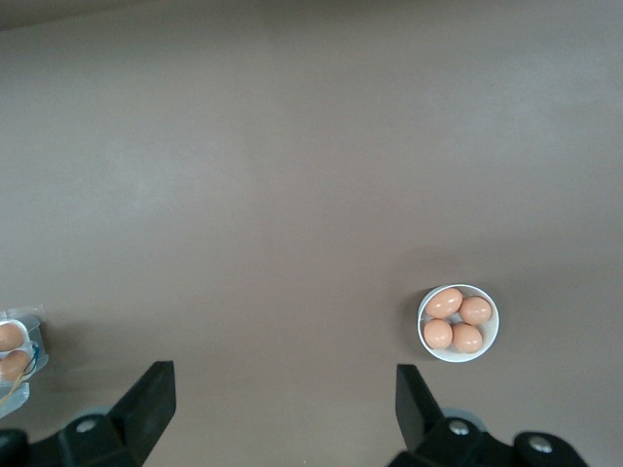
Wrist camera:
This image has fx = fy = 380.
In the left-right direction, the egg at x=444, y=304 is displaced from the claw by 20.6 cm to the right.
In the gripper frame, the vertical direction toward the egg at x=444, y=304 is down.
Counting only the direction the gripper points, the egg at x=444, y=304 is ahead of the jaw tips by 37.8 cm.
